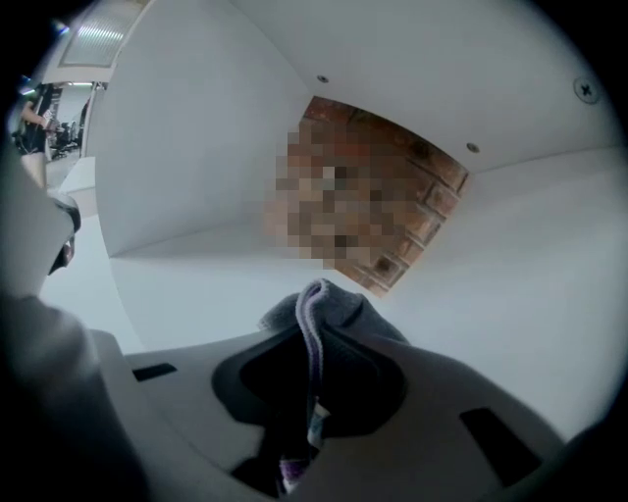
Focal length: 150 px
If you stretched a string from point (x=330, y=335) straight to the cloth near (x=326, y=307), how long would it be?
The distance is about 2.1 centimetres.
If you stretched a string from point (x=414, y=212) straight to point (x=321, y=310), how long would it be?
The distance is about 25.5 centimetres.
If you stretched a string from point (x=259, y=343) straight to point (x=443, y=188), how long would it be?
The distance is about 34.0 centimetres.
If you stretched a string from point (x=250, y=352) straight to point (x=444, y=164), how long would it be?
The distance is about 36.1 centimetres.
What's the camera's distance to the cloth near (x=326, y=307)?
Close to 10.7 centimetres.
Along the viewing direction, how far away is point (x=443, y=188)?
The camera is 20.9 centimetres from point (x=443, y=188).
